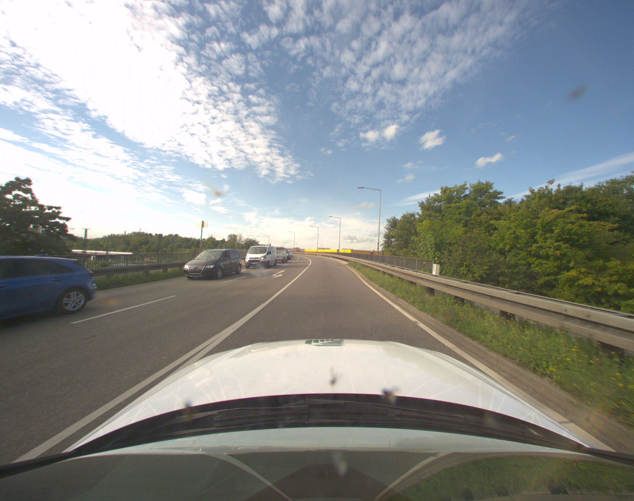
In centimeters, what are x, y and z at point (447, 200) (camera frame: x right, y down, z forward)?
(1356, -514, 2544)

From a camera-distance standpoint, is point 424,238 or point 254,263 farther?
point 254,263

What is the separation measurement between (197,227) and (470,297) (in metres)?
17.5

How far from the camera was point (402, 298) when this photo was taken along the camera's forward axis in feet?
22.2

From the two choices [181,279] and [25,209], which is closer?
[181,279]

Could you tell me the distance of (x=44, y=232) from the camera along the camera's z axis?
12.0 m

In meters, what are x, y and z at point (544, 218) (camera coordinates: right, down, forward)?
(10.63, -1.43, 11.32)

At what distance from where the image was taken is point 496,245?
13.1 m

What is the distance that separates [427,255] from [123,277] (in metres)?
15.2

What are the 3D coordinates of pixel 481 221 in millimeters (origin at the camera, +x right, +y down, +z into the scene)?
(13413, -2317, 19858)

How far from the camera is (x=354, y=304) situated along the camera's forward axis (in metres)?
6.59

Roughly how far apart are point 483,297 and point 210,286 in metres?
9.77

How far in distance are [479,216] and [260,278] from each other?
21.6 m

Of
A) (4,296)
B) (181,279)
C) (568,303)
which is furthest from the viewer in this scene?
(181,279)

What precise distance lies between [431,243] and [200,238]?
1522 cm

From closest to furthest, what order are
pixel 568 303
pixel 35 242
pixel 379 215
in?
pixel 568 303
pixel 35 242
pixel 379 215

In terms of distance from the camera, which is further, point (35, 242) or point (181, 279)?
point (35, 242)

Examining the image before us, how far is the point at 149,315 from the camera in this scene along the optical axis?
222 inches

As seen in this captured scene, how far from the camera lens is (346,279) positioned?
39.9 ft

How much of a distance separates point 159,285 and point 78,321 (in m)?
5.51

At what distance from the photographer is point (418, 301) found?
19.2 ft

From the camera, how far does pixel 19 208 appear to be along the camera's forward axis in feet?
41.9

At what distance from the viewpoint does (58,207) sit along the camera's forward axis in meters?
14.6
